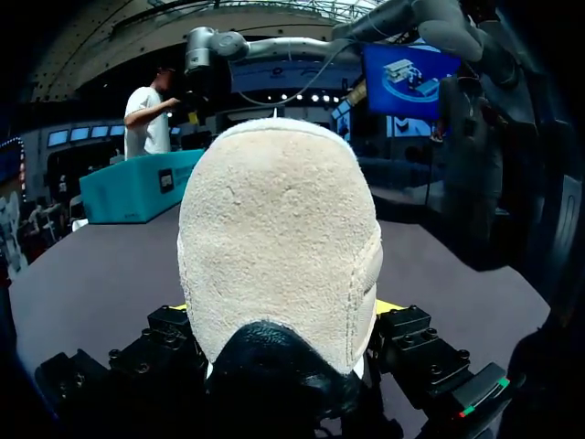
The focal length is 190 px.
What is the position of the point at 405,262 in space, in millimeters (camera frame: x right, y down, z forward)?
(131, 45, 191)

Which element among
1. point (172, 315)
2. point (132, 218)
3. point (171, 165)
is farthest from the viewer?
point (171, 165)

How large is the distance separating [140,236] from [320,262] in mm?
353

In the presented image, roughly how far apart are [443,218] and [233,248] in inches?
17.00

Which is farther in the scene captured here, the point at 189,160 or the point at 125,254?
the point at 189,160

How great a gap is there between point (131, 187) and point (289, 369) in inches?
16.87

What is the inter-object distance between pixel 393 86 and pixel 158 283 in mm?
1697

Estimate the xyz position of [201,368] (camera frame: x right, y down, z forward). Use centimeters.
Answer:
(-3.8, 6.2, 5.9)

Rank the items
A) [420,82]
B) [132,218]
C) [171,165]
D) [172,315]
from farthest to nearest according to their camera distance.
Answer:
[420,82]
[171,165]
[132,218]
[172,315]

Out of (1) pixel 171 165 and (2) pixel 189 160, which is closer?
(1) pixel 171 165

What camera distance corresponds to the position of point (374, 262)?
0.180 feet

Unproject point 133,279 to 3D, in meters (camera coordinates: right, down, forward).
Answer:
(-0.180, 0.064, 0.161)

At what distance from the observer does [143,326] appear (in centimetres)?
10.8

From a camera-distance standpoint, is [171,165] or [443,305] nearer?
[443,305]

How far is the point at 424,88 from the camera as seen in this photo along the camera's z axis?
927mm

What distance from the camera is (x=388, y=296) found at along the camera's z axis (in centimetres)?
14.6

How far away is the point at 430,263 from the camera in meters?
0.182

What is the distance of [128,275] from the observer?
0.166 meters

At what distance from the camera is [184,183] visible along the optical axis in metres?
0.479

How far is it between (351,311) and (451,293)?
0.167 metres

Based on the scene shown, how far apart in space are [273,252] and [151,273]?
0.207m

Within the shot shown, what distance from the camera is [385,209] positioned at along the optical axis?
368 millimetres

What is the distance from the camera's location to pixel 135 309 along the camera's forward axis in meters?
0.122
